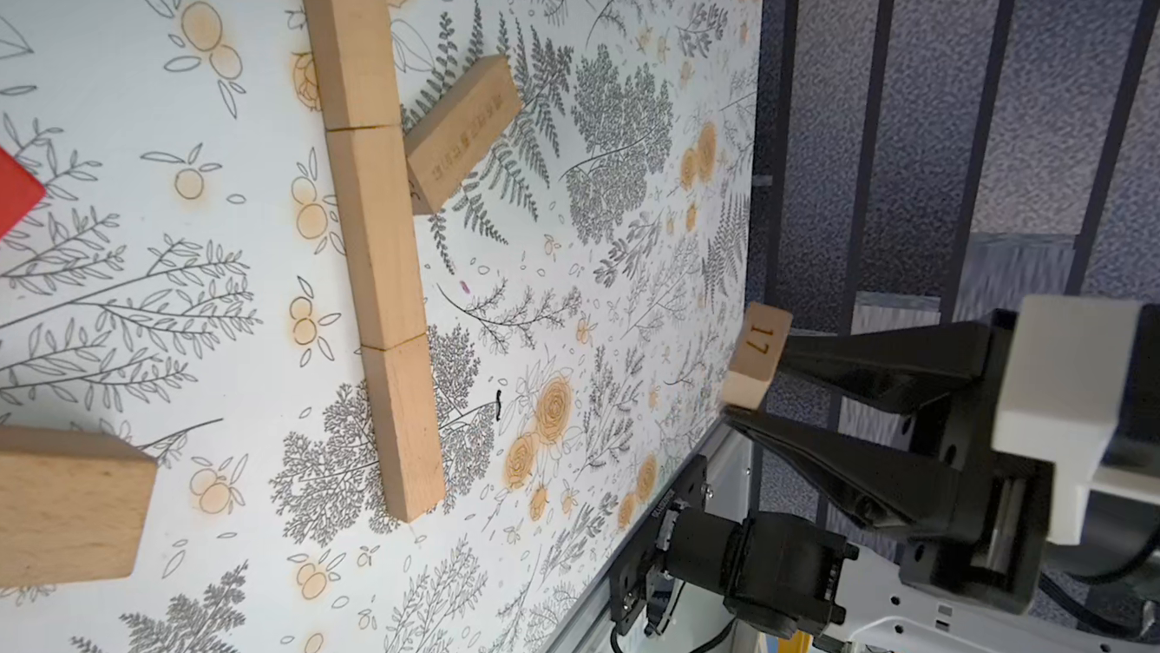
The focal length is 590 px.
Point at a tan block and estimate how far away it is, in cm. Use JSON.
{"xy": [472, 115], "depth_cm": 24.6}
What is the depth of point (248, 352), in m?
0.197
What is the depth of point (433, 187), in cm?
23.4
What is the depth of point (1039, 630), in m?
0.406
